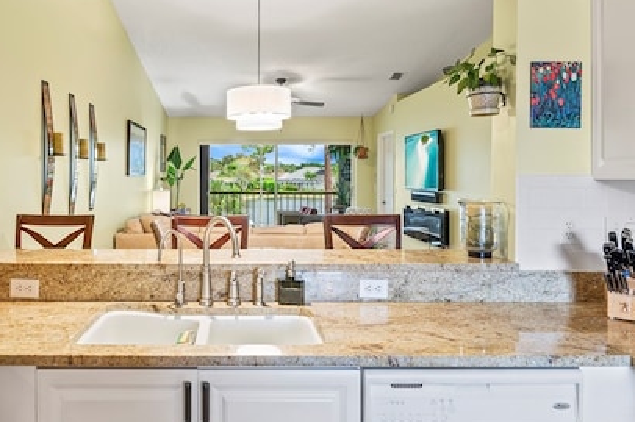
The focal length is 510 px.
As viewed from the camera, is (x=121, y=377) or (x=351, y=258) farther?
(x=351, y=258)

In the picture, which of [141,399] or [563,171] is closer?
[141,399]

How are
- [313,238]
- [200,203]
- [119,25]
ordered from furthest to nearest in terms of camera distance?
[200,203] → [119,25] → [313,238]

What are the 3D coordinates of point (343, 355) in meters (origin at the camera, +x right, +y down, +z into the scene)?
(0.07, 0.39, 1.37)

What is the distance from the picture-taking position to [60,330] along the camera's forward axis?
1588 mm

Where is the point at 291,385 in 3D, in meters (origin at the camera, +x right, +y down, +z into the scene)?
(-0.07, 0.47, 1.37)

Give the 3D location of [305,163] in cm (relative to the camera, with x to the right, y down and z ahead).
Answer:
(-22, -92, 970)

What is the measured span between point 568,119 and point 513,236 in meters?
0.50

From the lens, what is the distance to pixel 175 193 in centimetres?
898

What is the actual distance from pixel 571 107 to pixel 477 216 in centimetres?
55

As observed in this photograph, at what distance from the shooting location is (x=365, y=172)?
9416 millimetres

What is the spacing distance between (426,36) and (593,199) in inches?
167

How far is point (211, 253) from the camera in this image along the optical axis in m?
2.19

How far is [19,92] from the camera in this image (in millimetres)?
3239

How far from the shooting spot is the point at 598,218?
1.97 meters

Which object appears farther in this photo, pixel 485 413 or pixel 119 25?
pixel 119 25

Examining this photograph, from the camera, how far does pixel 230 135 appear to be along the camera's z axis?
360 inches

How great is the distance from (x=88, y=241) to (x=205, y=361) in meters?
1.99

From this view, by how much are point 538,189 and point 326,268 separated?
2.91 feet

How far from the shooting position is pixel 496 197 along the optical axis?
2.14 meters

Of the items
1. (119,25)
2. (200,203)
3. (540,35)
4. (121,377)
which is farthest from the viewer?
(200,203)

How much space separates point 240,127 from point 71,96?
156 centimetres

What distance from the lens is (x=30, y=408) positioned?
1.38 metres
